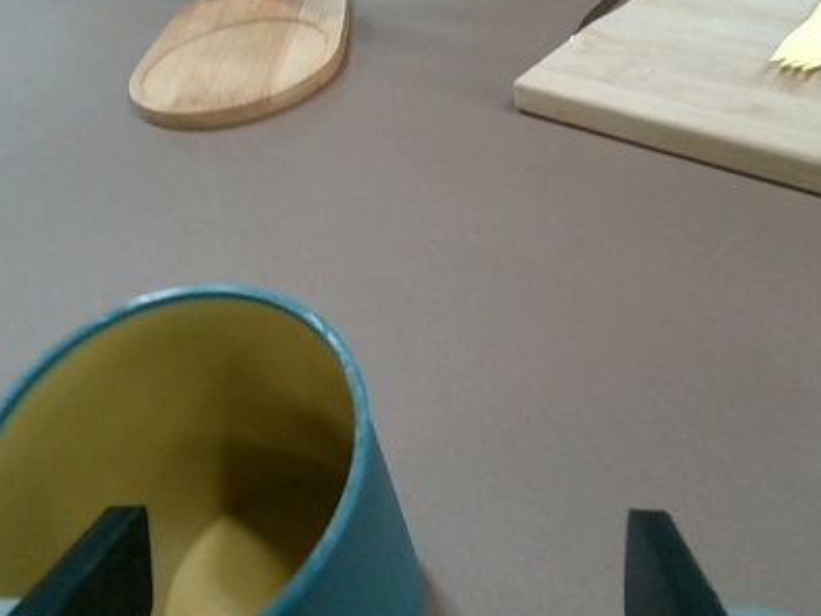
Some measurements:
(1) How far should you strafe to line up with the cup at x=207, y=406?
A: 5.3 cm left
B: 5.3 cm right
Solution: A
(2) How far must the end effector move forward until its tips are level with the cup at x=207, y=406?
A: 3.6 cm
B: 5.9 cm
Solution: B
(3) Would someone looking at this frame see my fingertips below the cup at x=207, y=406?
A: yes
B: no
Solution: A
